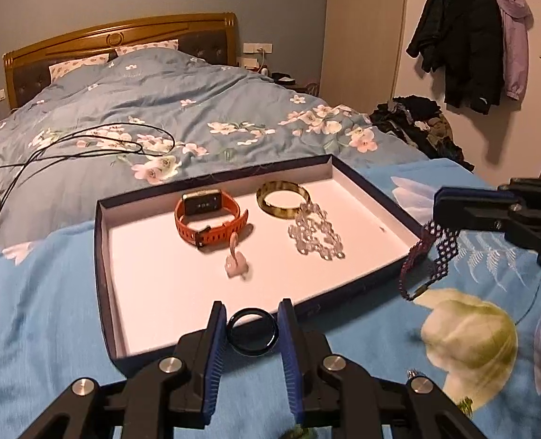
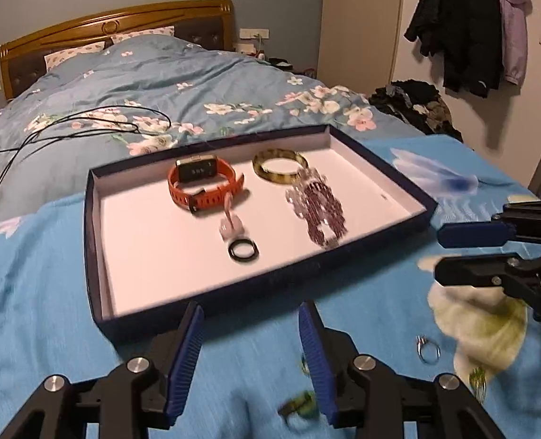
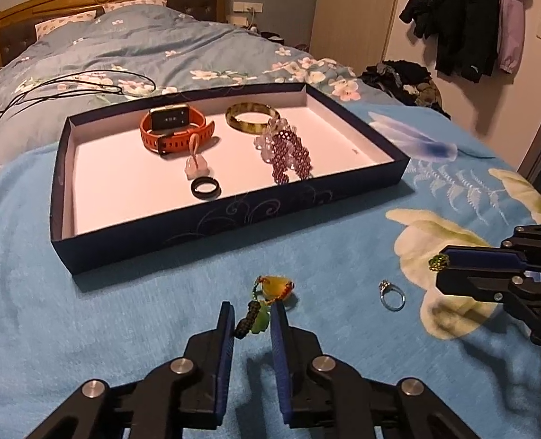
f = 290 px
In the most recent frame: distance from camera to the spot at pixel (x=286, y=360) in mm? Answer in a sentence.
The z-distance from the camera to the spot at pixel (x=286, y=360) is 81 mm.
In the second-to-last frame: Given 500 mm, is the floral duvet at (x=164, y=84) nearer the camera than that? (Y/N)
N.
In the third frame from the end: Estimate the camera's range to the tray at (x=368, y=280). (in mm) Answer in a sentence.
The camera is separated from the tray at (x=368, y=280) by 225 mm.
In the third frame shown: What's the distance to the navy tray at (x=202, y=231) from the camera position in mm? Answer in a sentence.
Seen from the camera, the navy tray at (x=202, y=231) lies at a depth of 186 mm.
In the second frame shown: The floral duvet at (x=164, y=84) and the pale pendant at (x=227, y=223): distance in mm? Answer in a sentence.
The actual distance between the floral duvet at (x=164, y=84) and the pale pendant at (x=227, y=223) is close to 1019 mm.
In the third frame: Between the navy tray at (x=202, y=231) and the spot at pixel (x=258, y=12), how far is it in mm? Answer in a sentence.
Taking depth into account, the spot at pixel (x=258, y=12) and the navy tray at (x=202, y=231) are 2533 mm apart.
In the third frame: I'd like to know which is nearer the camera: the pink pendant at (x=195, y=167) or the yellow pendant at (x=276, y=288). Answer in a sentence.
Of the two, the pink pendant at (x=195, y=167) and the yellow pendant at (x=276, y=288), the one nearest the camera is the yellow pendant.
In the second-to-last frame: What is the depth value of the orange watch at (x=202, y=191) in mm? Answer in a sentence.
In camera coordinates, the orange watch at (x=202, y=191) has a depth of 252 mm.
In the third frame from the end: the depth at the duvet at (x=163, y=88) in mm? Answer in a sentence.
From the lens, the duvet at (x=163, y=88) is about 1077 mm away.
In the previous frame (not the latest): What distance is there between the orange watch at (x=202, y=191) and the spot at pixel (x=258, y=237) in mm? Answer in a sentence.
The distance from the orange watch at (x=202, y=191) to the spot at pixel (x=258, y=237) is 65 mm.
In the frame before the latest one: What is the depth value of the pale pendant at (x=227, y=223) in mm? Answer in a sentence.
The pale pendant at (x=227, y=223) is at a depth of 236 mm.
